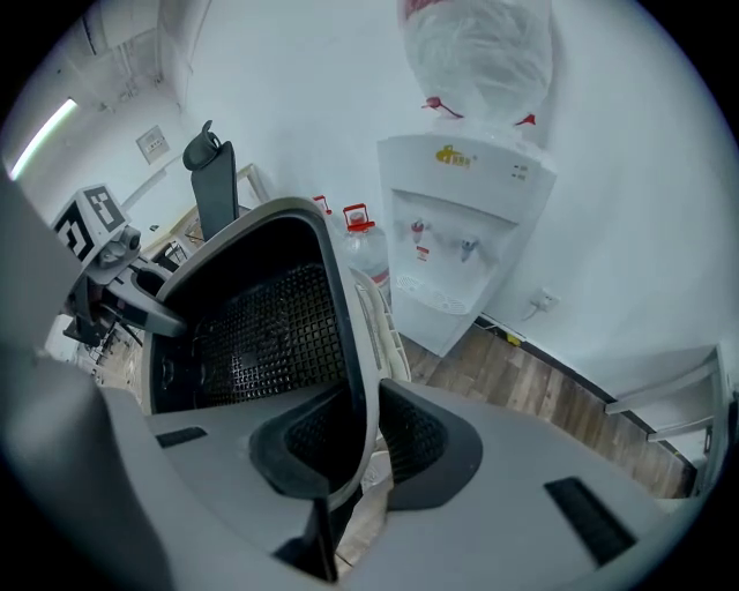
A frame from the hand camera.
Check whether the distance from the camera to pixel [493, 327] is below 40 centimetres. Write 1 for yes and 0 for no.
0
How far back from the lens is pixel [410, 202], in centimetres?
33.0 centimetres.
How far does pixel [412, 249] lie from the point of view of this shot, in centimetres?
44.8 centimetres.
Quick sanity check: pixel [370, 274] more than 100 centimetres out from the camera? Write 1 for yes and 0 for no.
0
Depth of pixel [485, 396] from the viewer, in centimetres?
66.4 centimetres.
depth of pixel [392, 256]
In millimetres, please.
505 millimetres.
